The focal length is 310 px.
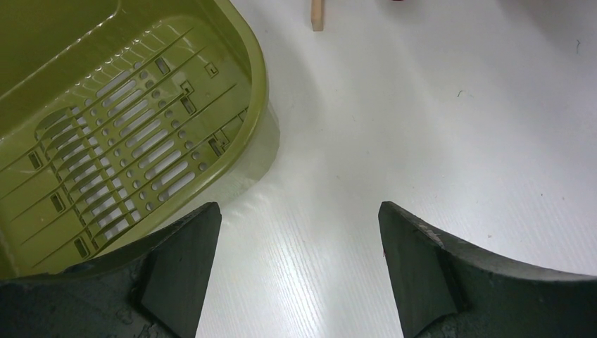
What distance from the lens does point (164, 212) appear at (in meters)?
0.19

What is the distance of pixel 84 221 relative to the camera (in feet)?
1.16

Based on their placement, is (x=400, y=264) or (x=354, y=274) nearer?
(x=400, y=264)

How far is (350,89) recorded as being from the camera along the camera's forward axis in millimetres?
354

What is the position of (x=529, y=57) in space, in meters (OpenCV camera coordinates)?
(0.250, -0.125, 0.334)

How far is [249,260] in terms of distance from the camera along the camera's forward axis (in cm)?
33.9

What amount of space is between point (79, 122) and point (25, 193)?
0.11m

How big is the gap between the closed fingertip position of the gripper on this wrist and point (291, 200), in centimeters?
19.5

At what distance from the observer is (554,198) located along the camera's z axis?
0.31 metres

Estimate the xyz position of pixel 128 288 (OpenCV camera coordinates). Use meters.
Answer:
(-0.041, 0.028, 0.071)

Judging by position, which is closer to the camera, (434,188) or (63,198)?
(434,188)

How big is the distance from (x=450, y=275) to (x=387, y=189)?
0.848ft

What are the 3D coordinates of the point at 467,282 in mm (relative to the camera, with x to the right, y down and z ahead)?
(38, 26, 71)

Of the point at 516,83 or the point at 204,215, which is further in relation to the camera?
the point at 516,83

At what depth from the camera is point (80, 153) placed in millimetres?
363

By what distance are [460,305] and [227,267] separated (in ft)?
1.00

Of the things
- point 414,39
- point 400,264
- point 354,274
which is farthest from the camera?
point 414,39

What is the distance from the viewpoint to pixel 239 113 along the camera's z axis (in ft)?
1.15

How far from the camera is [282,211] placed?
1.123 feet

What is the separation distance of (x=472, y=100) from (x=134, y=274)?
362mm

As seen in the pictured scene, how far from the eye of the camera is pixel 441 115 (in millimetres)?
336

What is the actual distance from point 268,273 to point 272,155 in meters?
0.13

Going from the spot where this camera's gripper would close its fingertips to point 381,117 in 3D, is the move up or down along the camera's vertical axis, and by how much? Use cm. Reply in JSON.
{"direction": "up", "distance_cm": 7.8}

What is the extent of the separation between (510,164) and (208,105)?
340 millimetres

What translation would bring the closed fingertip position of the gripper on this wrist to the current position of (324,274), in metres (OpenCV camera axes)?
(0.025, 0.093, 0.177)

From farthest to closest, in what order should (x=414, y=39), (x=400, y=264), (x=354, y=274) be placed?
(x=414, y=39)
(x=354, y=274)
(x=400, y=264)

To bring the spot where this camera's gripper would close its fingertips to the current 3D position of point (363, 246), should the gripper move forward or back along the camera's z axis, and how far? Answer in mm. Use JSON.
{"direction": "forward", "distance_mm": 177}
